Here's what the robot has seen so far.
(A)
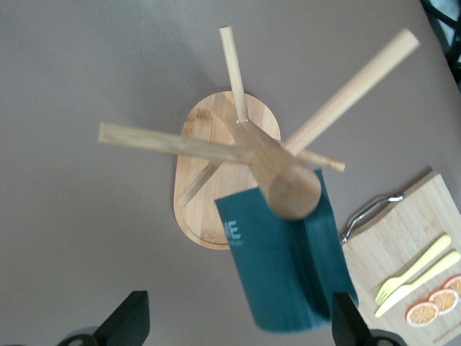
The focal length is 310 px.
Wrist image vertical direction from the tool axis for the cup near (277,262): up
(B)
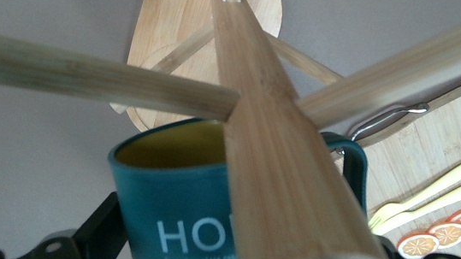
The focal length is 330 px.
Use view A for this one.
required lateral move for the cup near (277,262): right
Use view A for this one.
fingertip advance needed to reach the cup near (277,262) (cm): 0.9
